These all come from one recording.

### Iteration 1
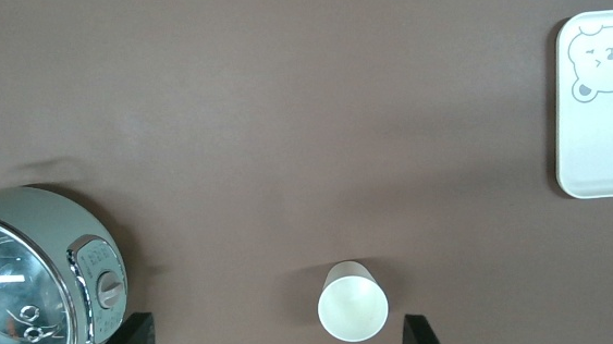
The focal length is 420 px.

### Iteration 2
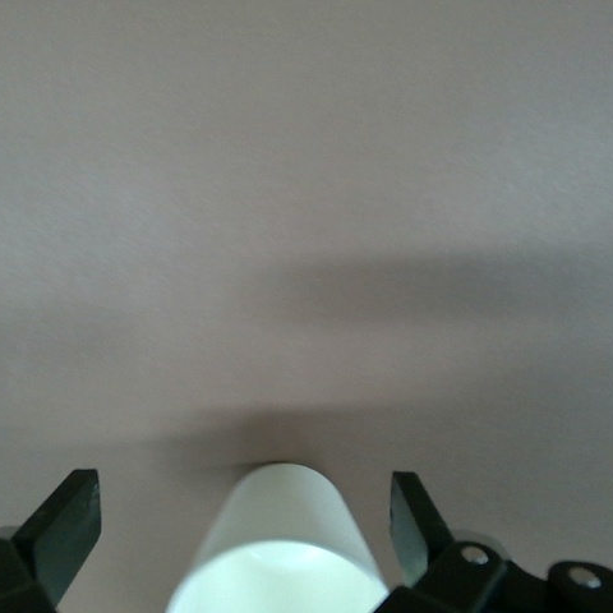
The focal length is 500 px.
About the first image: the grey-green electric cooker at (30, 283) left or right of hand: left
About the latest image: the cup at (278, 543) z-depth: 15.3 cm
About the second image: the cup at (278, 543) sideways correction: right by 1.1 cm
